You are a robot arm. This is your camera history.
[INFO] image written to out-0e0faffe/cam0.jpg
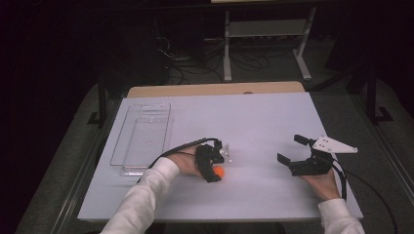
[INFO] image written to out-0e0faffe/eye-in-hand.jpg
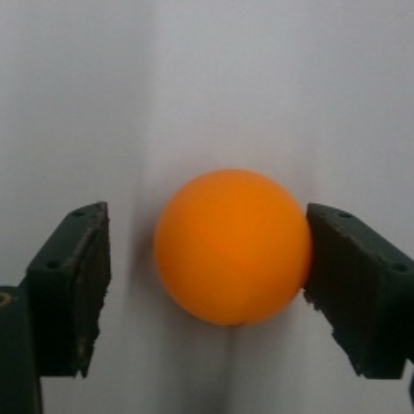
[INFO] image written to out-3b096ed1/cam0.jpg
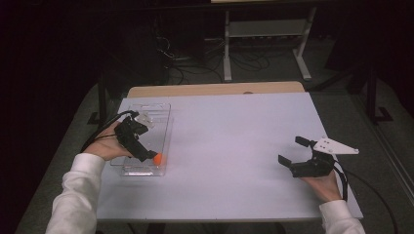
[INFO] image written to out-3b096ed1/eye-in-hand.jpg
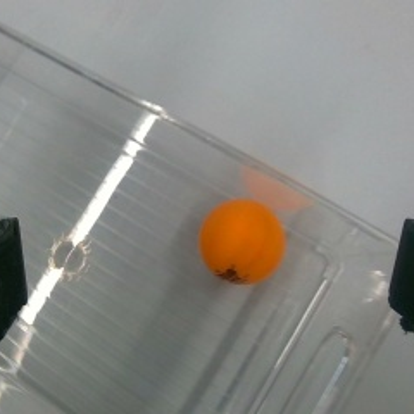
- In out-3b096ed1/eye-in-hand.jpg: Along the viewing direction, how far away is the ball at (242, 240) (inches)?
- About 6.5 in
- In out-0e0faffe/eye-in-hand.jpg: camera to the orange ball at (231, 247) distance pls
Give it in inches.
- About 3.4 in
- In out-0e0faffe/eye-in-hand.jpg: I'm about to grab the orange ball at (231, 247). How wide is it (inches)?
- About 1.5 in
